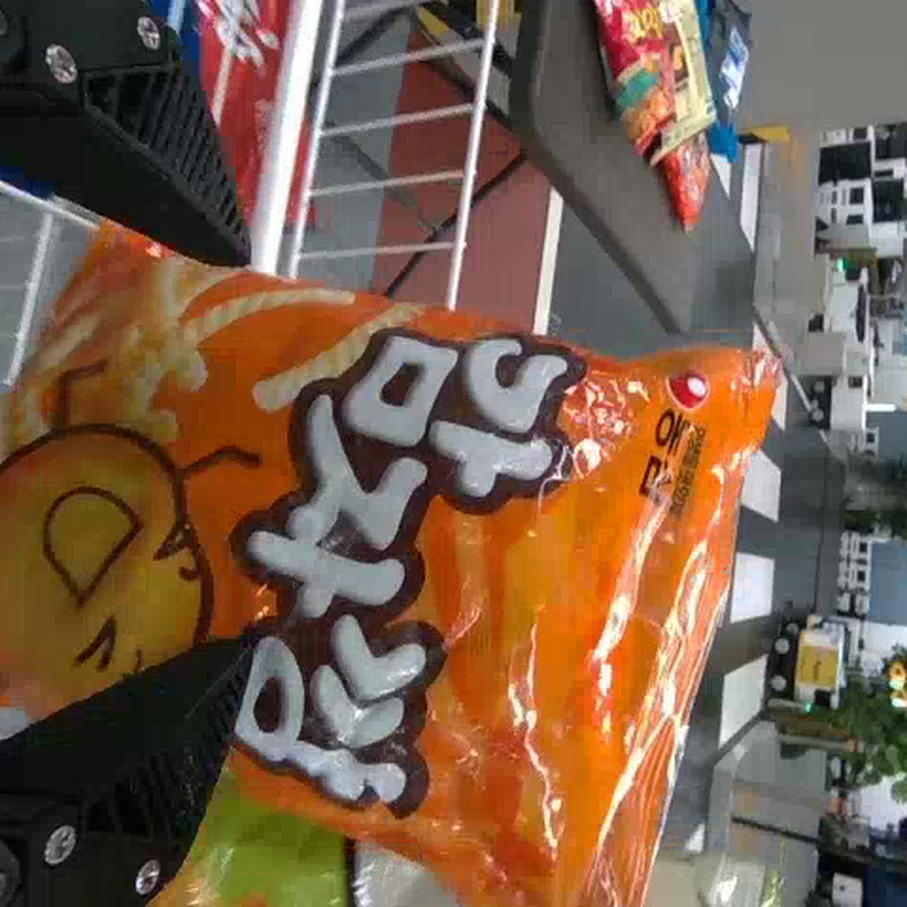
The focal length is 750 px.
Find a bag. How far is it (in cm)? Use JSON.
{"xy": [539, 567], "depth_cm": 17.3}
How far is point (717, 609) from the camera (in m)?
0.205
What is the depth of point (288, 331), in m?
0.202
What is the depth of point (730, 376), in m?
0.201
